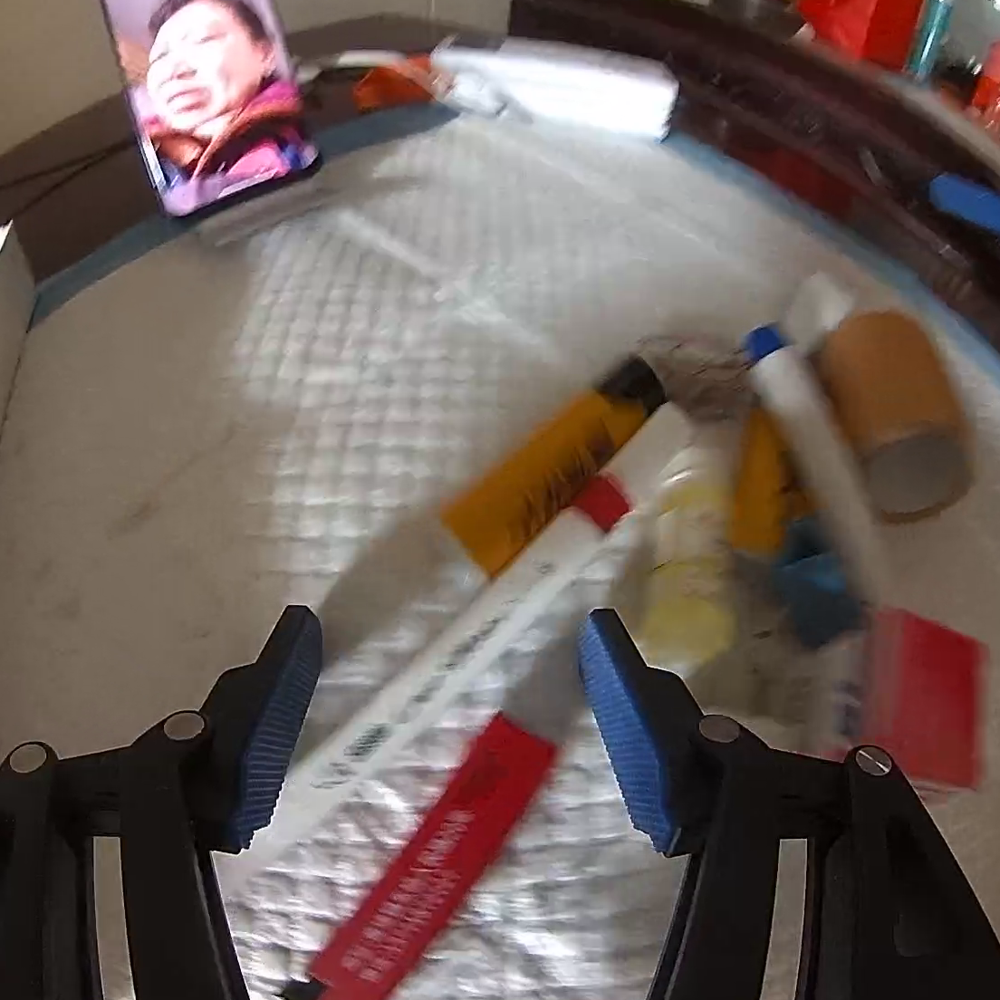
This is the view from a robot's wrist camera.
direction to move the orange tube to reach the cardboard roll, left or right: right
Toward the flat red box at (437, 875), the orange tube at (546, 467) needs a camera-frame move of 3 cm to the left, 9 cm down and 3 cm back.
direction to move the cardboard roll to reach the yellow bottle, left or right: left
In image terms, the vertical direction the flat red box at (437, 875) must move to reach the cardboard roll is up.
